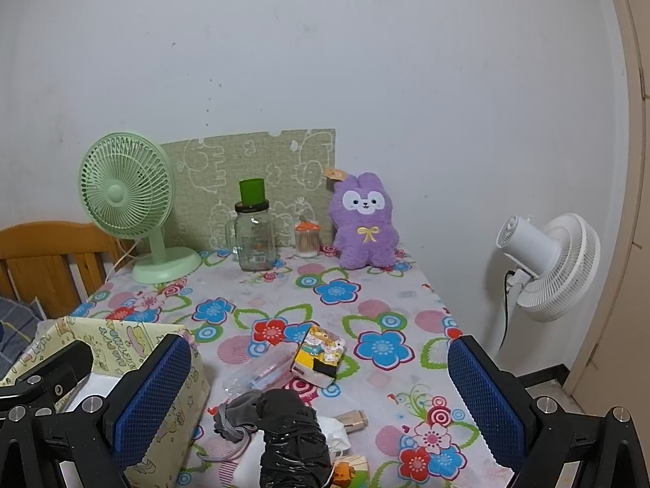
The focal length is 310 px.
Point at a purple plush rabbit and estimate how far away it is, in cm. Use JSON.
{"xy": [367, 224], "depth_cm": 63.0}
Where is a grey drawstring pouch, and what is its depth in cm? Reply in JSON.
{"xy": [240, 413], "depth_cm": 25.7}
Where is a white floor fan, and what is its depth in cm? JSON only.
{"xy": [548, 266], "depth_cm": 59.5}
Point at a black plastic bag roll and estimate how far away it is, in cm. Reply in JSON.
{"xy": [293, 453], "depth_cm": 18.5}
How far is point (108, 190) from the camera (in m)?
0.476
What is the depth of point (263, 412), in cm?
22.4
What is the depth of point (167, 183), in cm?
52.0
